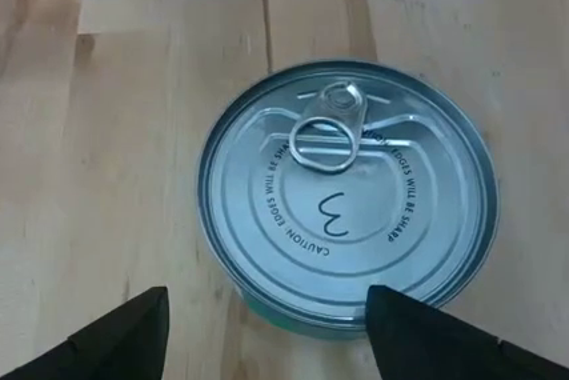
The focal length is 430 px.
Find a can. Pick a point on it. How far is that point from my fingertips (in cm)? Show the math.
Where the fingertips would meet: pixel (271, 302), depth ≈ 11.0 cm
Can: pixel (348, 183), depth ≈ 12.9 cm
Ahead = object depth − fingertip depth = 12.9 − 11.0 = 1.9 cm
Right of the fingertips ≈ 2.5 cm
Down from the fingertips ≈ -3.2 cm
Straight-line distance = √(ahead² + right² + down²) = √(1.9² + 2.5² + (-3.2)²) = 4.5 cm
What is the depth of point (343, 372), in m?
0.14
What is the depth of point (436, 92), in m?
0.14
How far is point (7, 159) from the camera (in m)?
0.17
